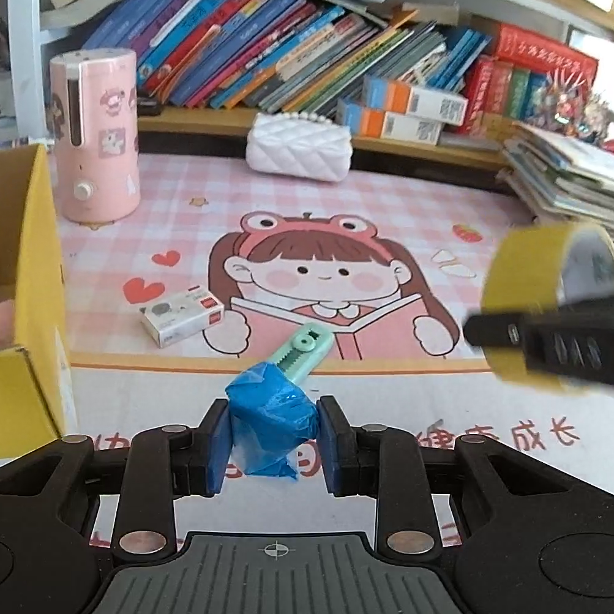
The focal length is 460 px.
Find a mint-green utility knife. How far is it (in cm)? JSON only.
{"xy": [304, 351], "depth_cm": 29.4}
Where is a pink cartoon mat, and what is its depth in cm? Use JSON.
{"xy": [400, 199], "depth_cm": 53.6}
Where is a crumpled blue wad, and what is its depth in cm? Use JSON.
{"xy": [270, 427], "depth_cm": 12.3}
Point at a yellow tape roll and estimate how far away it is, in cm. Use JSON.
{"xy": [529, 273], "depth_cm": 17.5}
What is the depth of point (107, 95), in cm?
34.8
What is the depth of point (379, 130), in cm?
59.0
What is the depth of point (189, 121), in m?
0.576
